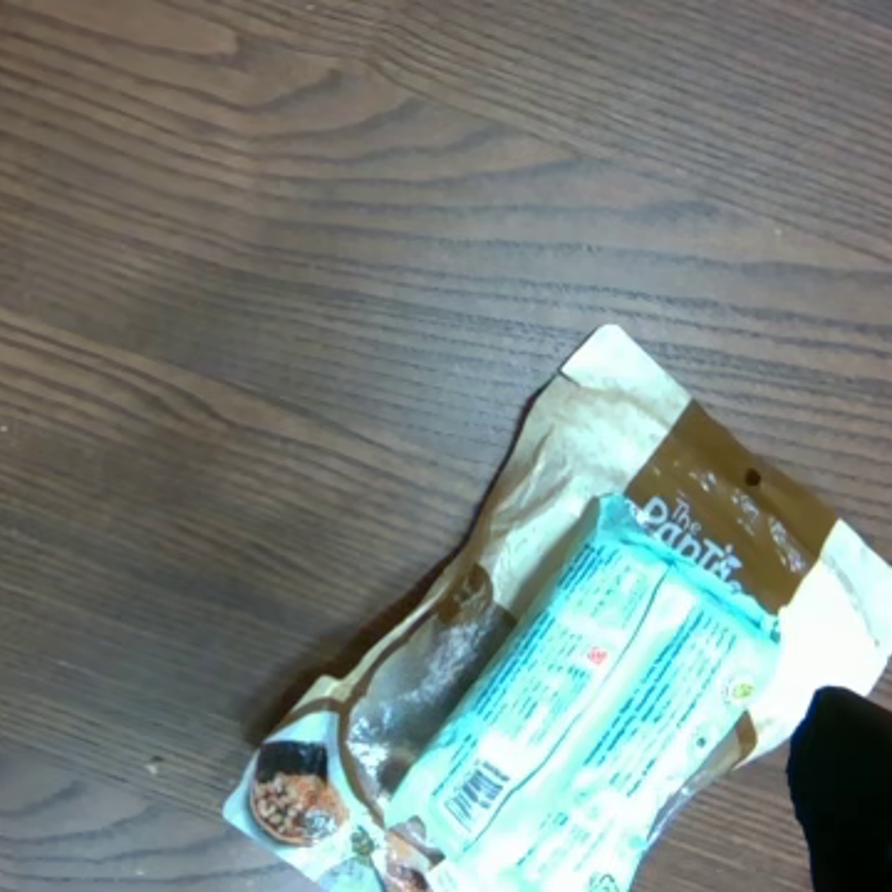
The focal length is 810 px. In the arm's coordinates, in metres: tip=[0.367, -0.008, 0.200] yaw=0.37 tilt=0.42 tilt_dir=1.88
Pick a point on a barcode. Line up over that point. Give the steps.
Barcode: pixel (476, 794)
Spot straight below the gripper: (344, 517)
Error right in the image ~ 0.042 m
Error up in the image ~ -0.082 m
Image right, in the arm's axes = (cos(yaw), sin(yaw)) = (cos(0.37), sin(0.37)) = (0.932, 0.362)
Image up, in the arm's axes = (-sin(yaw), cos(yaw)) = (-0.362, 0.932)
Move = error right * image right + error up * image up = 0.042 * (0.932, 0.362) + (-0.082) * (-0.362, 0.932) = (0.069, -0.061) m
New position = tip + move = (0.367, -0.008) + (0.069, -0.061) = (0.436, -0.069) m
Length of the move = sqrt(0.069**2 + (-0.061)**2) = 0.092 m
Already lined up (within 0.02 m)? 0.092 >= 0.02, so no
